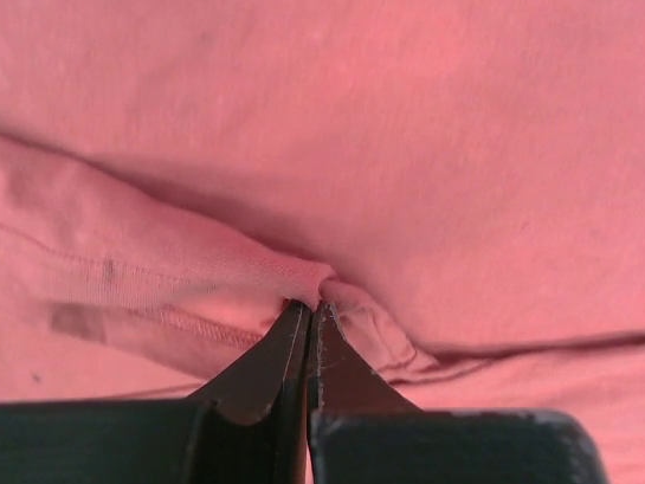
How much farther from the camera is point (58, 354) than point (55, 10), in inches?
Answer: 2.2 inches
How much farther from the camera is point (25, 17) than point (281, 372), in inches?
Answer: 1.5 inches
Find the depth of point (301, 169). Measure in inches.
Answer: 5.9 inches
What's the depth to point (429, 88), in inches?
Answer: 5.5 inches
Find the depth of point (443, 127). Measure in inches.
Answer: 5.7 inches
